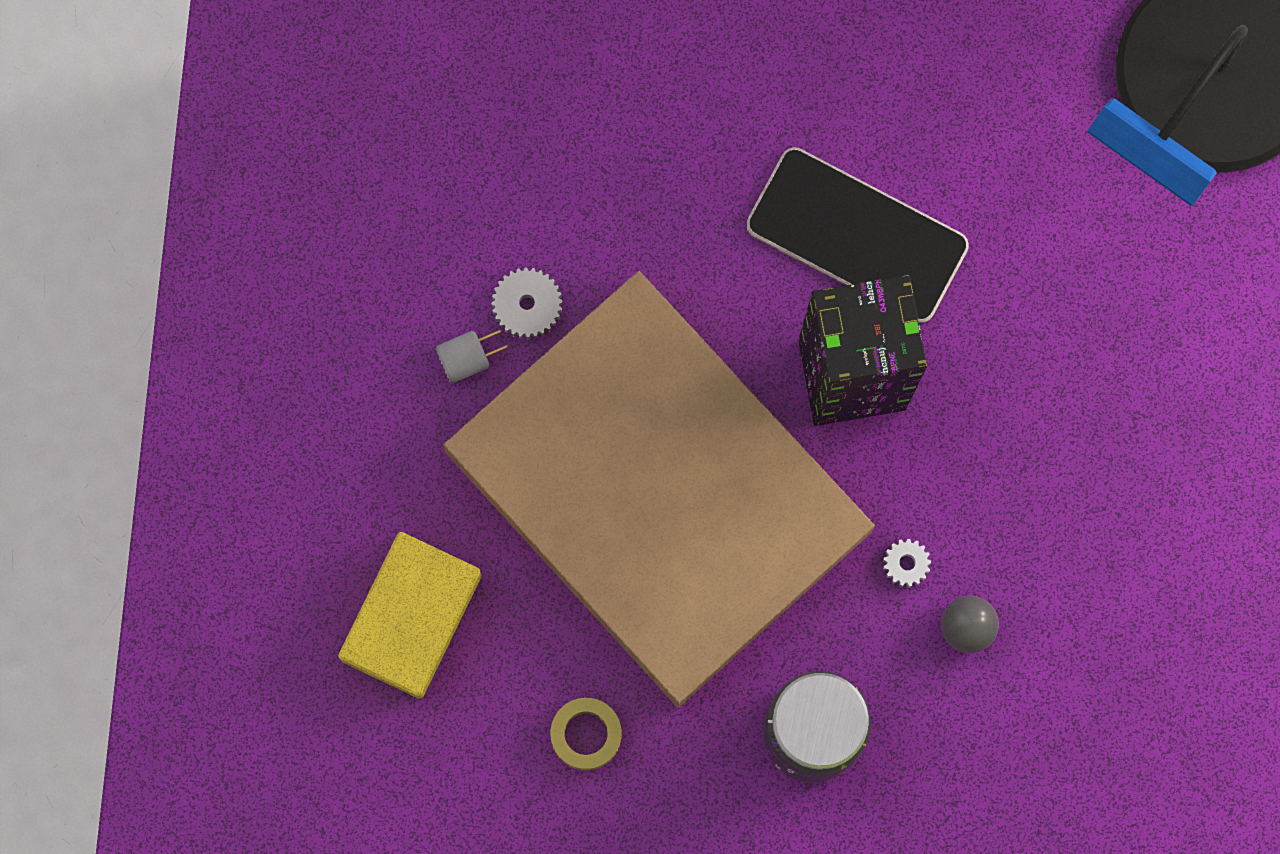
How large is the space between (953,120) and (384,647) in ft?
1.938

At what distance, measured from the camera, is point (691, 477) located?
2.834m

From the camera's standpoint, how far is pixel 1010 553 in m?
2.870

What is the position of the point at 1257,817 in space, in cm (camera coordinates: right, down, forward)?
(45.7, 28.9, 284.1)

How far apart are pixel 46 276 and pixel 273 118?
0.926m

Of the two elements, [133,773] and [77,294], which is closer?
[133,773]

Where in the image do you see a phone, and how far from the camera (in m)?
(854, 230), 2.899 m

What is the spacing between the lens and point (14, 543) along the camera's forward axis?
12.282 ft

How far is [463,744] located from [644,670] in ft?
0.475

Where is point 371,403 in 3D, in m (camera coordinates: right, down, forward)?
(-0.202, -0.018, 2.882)

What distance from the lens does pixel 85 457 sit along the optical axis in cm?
375.8

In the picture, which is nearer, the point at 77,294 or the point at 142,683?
the point at 142,683

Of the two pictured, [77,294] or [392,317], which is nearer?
[392,317]

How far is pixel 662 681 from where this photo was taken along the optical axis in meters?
2.810

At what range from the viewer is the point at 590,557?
282.4 cm

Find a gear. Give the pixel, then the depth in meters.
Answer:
(912, 553), 2.858 meters

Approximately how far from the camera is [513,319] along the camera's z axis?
2882 millimetres

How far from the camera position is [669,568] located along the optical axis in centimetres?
282.3

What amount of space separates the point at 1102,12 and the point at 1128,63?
0.167 ft
